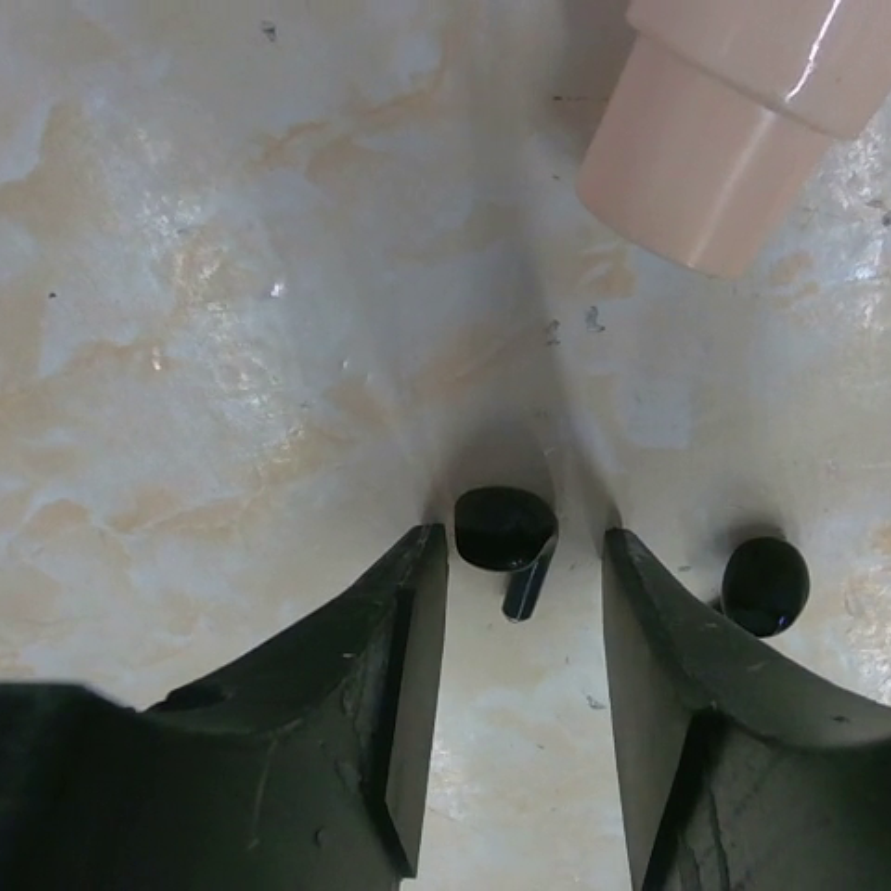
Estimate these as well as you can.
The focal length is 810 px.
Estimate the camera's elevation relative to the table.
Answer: 12.0 cm
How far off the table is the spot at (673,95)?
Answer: 2.4 cm
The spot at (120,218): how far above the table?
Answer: 0.0 cm
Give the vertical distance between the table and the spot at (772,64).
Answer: 2.9 cm
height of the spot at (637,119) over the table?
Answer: 2.2 cm
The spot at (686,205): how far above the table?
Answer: 2.6 cm
